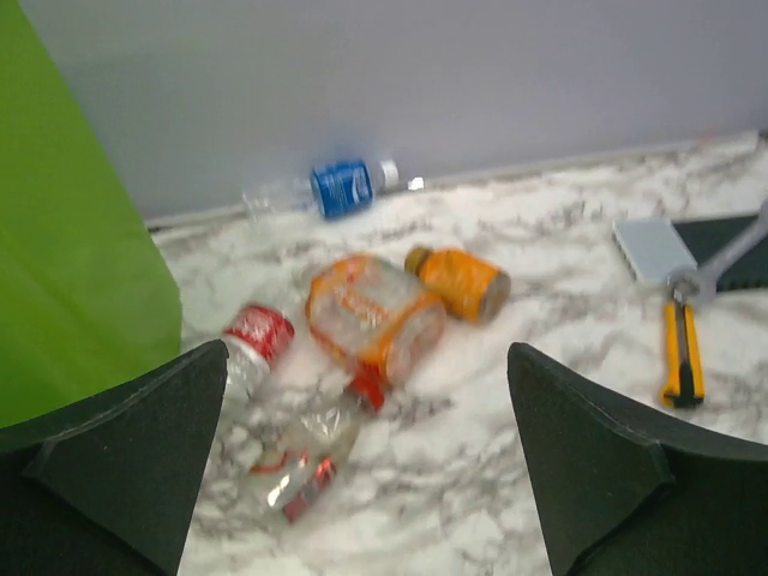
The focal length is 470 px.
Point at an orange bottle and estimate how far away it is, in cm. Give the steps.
Position in the image: (460, 282)
Edges: (407, 255), (502, 305)
Apparent size = √((502 - 407)² + (305 - 255)²) = 107 px
Physical size ≈ 12.3 cm
Depth = focal length · physical size / apparent size = 470 · 12.3 / 107 = 54.0 cm
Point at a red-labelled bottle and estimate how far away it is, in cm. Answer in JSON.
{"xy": [256, 342], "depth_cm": 47.1}
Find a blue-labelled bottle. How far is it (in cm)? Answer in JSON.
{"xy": [342, 190], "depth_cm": 61.7}
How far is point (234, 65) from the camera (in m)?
0.528
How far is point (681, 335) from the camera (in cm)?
48.5
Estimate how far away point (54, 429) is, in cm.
8.1
